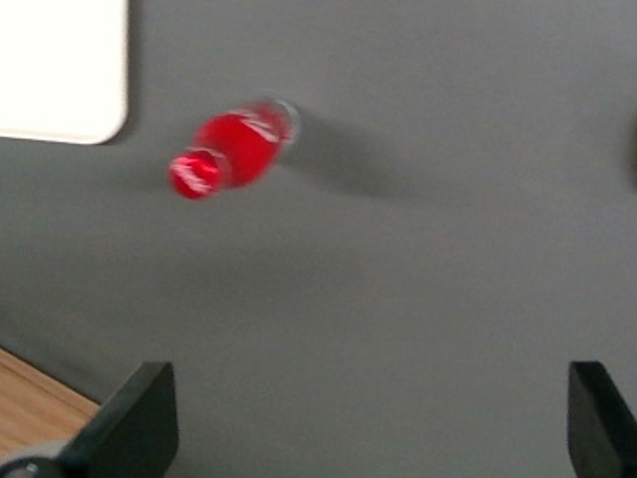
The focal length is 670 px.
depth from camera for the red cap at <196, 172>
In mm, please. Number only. 386
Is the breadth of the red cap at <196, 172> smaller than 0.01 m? Nope.
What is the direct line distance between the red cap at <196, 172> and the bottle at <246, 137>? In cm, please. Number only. 6
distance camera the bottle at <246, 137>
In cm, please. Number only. 44
